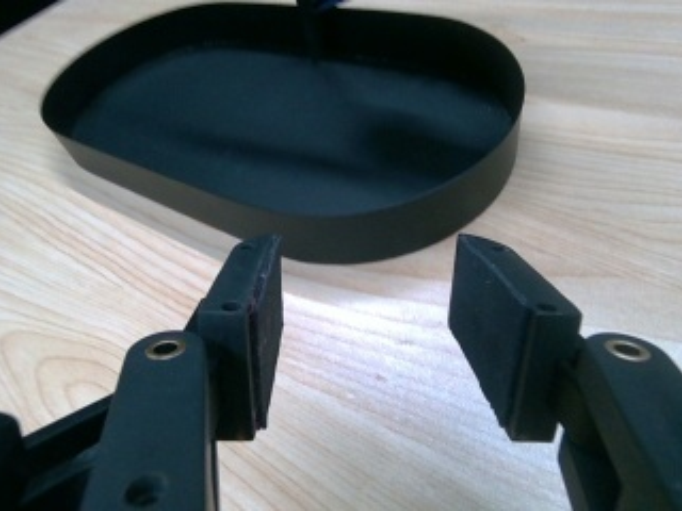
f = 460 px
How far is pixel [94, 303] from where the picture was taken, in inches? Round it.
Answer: Looks like 8 inches.
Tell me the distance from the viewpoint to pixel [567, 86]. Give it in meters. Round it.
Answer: 0.24 meters.
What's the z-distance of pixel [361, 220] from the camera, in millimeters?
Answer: Somewhere near 169 millimeters.
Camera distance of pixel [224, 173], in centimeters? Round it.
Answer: Roughly 24 centimeters from the viewpoint.
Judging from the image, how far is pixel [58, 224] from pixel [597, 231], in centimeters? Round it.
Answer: 26 centimeters
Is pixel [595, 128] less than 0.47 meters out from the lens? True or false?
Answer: True
